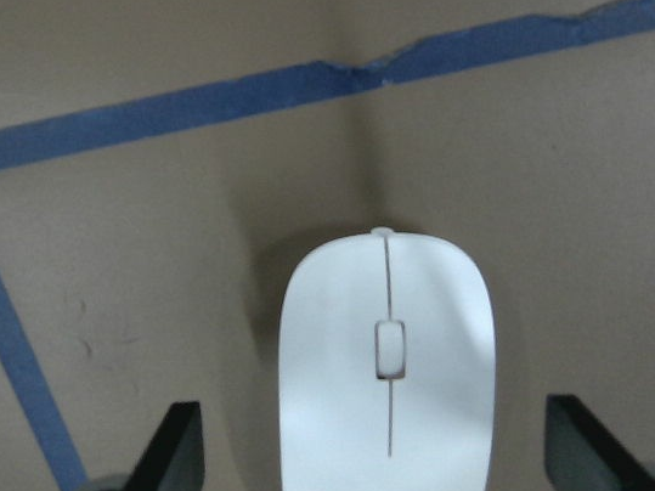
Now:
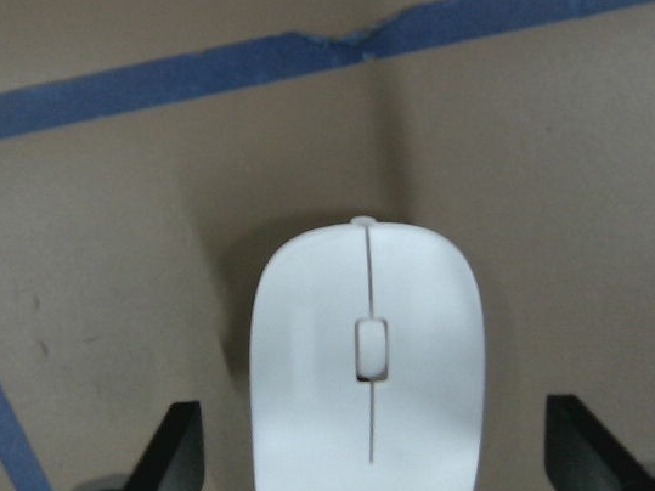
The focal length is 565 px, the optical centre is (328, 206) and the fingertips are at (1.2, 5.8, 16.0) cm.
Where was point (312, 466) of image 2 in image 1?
[335, 459]
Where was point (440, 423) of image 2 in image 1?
[453, 418]
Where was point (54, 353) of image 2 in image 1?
[97, 353]
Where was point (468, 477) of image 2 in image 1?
[480, 472]
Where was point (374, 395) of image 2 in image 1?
[392, 392]
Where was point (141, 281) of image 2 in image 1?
[178, 286]
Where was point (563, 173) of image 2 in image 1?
[567, 187]
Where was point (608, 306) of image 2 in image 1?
[611, 311]
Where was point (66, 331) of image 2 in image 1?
[108, 332]
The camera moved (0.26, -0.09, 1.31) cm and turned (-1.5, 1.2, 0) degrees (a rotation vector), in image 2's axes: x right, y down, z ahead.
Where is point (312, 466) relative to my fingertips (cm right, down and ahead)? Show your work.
Match in image 1: (335, 459)
Lens distortion: small
With the camera's turn undone = (335, 459) rotated by (1.5, -1.2, 0) degrees = (323, 441)
Shift in y = 441 - 466 = -25 px
Pixels from centre = 441 - 206 = 235 px
Depth = (focal length * move down - pixels from centre * move ahead) / shift = (565 * (-0.09) - 235 * 1.31) / (-25) = (-50.85 - 307.85) / (-25) = -358.7 / (-25) = 14.3 cm
Right of the camera = (x - centre x) * depth / focal length = (312 - 328) * 14.3 / 565 = -0.4 cm
Down from the camera = (y - centre y) * depth / focal length = (466 - 206) * 14.3 / 565 = 6.6 cm
From the fingertips = (right, down, depth) - fingertips = (-0.4, 6.6, 14.3) - (1.2, 5.8, 16.0) = (-1.6, 0.8, -1.7) cm
Would the fingertips close on that exact spot? yes
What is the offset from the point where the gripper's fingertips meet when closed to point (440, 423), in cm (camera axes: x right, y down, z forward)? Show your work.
Match in image 1: (453, 418)
Lens distortion: small
With the camera's turn undone = (453, 418) rotated by (1.5, -1.2, 0) degrees = (440, 400)
Shift in y = 400 - 423 = -23 px
Pixels from centre = 400 - 206 = 194 px
Depth = (focal length * move down - pixels from centre * move ahead) / shift = (565 * (-0.09) - 194 * 1.31) / (-23) = (-50.85 - 254.14) / (-23) = -304.99 / (-23) = 13.3 cm
Right of the camera = (x - centre x) * depth / focal length = (440 - 328) * 13.3 / 565 = 2.6 cm
Down from the camera = (y - centre y) * depth / focal length = (423 - 206) * 13.3 / 565 = 5.1 cm
From the fingertips = (right, down, depth) - fingertips = (2.6, 5.1, 13.3) - (1.2, 5.8, 16.0) = (1.4, -0.7, -2.7) cm
Would the fingertips close on that exact spot? maybe
